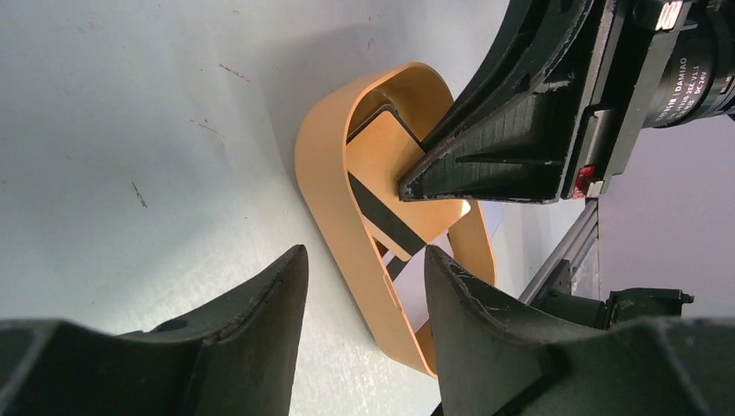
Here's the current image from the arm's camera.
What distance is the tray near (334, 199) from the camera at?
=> ~17.6 cm.
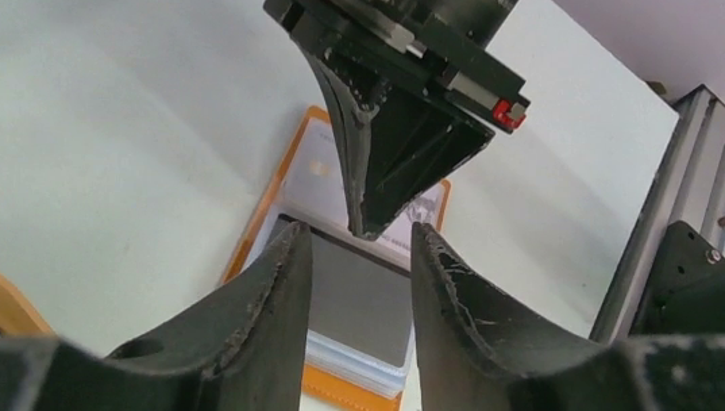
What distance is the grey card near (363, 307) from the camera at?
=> ~29.8 cm.
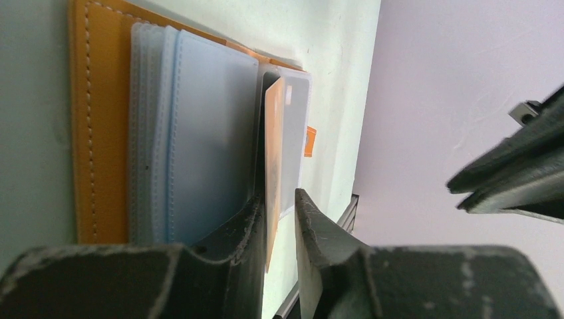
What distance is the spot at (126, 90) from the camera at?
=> ~8.0 cm.
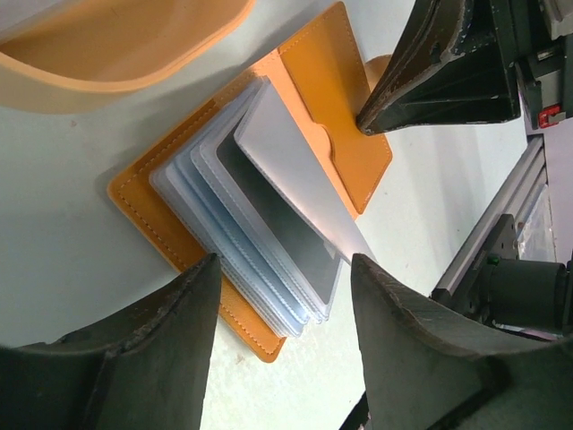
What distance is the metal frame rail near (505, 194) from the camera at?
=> ~43.1 cm.
